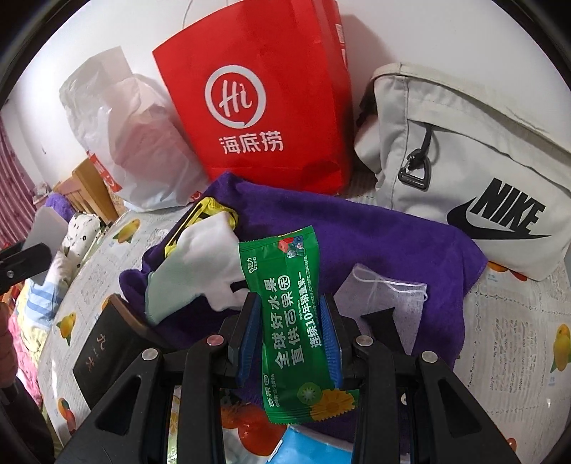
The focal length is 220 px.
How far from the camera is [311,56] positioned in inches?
6.08

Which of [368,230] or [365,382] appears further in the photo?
[368,230]

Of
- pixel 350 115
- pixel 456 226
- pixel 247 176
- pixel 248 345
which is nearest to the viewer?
pixel 248 345

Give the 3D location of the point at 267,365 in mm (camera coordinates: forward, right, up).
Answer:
(102, -12, -64)

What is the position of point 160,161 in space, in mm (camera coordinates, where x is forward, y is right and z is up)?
(297, -212, 133)

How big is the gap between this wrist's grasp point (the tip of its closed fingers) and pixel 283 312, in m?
0.011

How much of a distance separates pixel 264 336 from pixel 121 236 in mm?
412

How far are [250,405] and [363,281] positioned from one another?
0.503ft

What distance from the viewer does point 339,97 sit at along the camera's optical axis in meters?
0.200

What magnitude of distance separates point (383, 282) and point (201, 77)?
310 mm

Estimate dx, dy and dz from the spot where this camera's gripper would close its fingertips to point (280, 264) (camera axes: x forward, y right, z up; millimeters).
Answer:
(12, -7, 23)

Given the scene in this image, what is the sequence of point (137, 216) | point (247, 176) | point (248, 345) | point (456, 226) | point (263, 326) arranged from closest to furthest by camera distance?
point (248, 345)
point (263, 326)
point (456, 226)
point (247, 176)
point (137, 216)

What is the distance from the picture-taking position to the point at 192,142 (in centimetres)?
29.4

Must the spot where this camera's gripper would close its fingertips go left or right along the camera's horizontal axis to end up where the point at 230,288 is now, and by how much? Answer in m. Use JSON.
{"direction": "left", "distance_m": 0.053}

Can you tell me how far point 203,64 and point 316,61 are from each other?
0.135 m

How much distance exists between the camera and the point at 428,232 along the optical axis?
192 mm

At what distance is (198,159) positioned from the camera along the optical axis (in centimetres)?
34.3

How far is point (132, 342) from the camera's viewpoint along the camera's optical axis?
0.142 meters

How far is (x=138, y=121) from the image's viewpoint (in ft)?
0.814

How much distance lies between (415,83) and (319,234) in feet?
0.644

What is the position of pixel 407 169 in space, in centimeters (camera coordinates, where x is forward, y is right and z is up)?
(18.7, 11.6, 7.3)

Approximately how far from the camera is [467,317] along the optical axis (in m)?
0.153

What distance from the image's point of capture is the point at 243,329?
87 mm

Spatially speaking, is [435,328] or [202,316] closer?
[435,328]

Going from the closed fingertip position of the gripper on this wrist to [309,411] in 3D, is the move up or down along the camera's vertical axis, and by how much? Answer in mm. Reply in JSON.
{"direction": "down", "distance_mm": 47}

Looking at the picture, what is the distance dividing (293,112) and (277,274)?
0.177m

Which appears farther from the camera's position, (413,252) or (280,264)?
(413,252)
